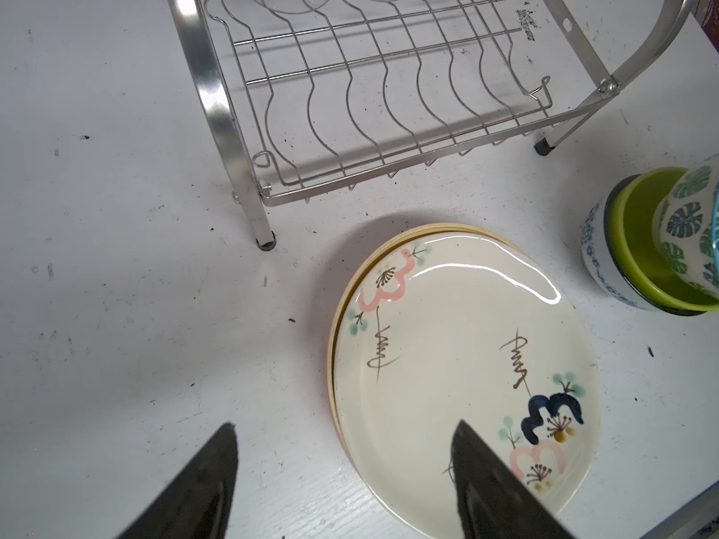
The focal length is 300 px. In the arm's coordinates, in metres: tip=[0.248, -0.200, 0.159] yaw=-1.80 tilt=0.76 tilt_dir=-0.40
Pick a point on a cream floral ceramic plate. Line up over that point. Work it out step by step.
Cream floral ceramic plate: pixel (459, 339)
Going straight down, the gripper lands at: (310, 390)
Gap right in the picture ≈ 0.114 m
Gap up in the picture ≈ 0.034 m
Picture right, in the arm's axes = (cos(yaw), sin(yaw)) = (cos(-1.80), sin(-1.80)) = (-0.227, -0.974)
Picture up, in the arm's axes = (-sin(yaw), cos(yaw)) = (0.974, -0.227)
Move = gap right × picture right + gap up × picture up = 0.114 × (-0.227, -0.974) + 0.034 × (0.974, -0.227) = (0.007, -0.119) m
Target = tip + move = (0.248, -0.200) + (0.007, -0.119) = (0.255, -0.319) m
Distance to move = √(0.007² + (-0.119)²) = 0.119 m
Already lined up (within 0.02 m)? 0.119 ≥ 0.02, so no
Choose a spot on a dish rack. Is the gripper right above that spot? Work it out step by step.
Dish rack: pixel (346, 90)
Going straight down, the gripper lands at: (310, 390)
Gap right in the picture ≈ 0.031 m
Gap up in the picture ≈ 0.264 m
Picture right, in the arm's axes = (cos(yaw), sin(yaw)) = (cos(-1.80), sin(-1.80)) = (-0.227, -0.974)
Picture up, in the arm's axes = (-sin(yaw), cos(yaw)) = (0.974, -0.227)
Move = gap right × picture right + gap up × picture up = 0.031 × (-0.227, -0.974) + 0.264 × (0.974, -0.227) = (0.250, -0.090) m
Target = tip + move = (0.248, -0.200) + (0.250, -0.090) = (0.498, -0.290) m
Distance to move = √(0.250² + (-0.090)²) = 0.266 m
Lined up (within 0.02 m)? 0.266 ≥ 0.02, so no
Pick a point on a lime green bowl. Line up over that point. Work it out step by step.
Lime green bowl: pixel (642, 264)
Going straight down, the gripper lands at: (310, 390)
Gap right in the picture ≈ 0.250 m
Gap up in the picture ≈ 0.084 m
Picture right, in the arm's axes = (cos(yaw), sin(yaw)) = (cos(-1.80), sin(-1.80)) = (-0.227, -0.974)
Picture up, in the arm's axes = (-sin(yaw), cos(yaw)) = (0.974, -0.227)
Move = gap right × picture right + gap up × picture up = 0.250 × (-0.227, -0.974) + 0.084 × (0.974, -0.227) = (0.025, -0.263) m
Target = tip + move = (0.248, -0.200) + (0.025, -0.263) = (0.273, -0.463) m
Distance to move = √(0.025² + (-0.263)²) = 0.264 m
Already lined up (within 0.02 m)? 0.264 ≥ 0.02, so no
